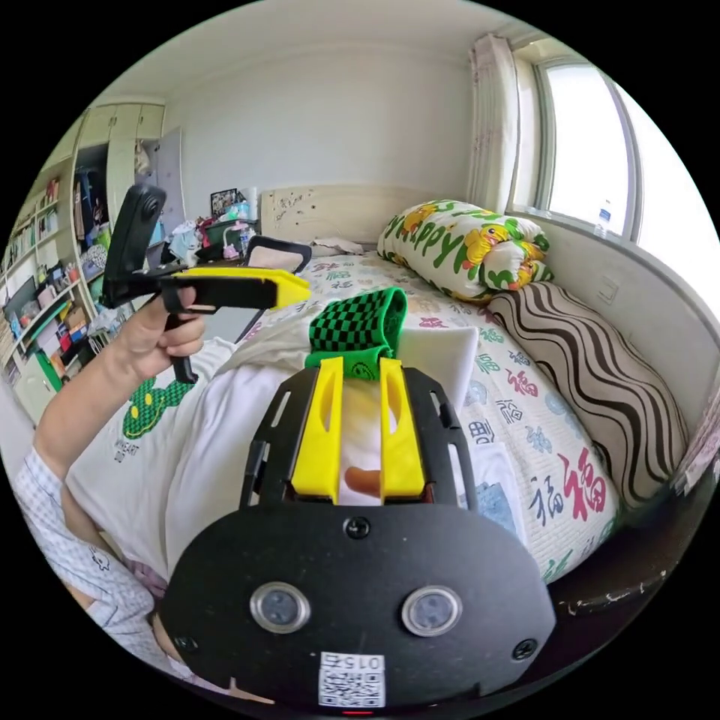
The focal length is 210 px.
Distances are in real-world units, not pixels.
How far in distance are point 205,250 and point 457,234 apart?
2177 mm

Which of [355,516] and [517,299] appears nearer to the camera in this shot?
[355,516]

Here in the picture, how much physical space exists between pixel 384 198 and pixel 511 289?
163.3 cm

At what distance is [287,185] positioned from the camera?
1.609 m

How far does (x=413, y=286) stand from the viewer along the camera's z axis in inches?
44.96

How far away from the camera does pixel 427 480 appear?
0.196 feet

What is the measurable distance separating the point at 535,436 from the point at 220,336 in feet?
3.379

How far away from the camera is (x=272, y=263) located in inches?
57.86

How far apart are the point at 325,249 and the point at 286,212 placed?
76.1 cm

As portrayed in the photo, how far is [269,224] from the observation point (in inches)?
70.43

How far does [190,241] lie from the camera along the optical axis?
1480 mm

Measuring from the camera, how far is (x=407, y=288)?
1.118 meters

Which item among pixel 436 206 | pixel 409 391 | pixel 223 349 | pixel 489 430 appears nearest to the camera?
pixel 409 391

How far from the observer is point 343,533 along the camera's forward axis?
0.043 meters

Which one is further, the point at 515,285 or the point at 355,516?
the point at 515,285

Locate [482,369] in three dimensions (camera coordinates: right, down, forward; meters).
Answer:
(0.368, 0.019, 0.579)

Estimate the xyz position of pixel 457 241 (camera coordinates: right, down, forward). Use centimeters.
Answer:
(44.9, -56.4, 82.5)

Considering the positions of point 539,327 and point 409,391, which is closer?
point 409,391

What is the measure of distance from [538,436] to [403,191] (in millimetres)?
2258

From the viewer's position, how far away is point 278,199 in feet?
5.473

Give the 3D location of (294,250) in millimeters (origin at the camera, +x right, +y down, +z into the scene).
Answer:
(-536, -901, 1514)

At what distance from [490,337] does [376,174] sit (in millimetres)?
1970

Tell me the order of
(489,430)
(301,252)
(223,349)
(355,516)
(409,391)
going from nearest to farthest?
(355,516)
(409,391)
(489,430)
(223,349)
(301,252)
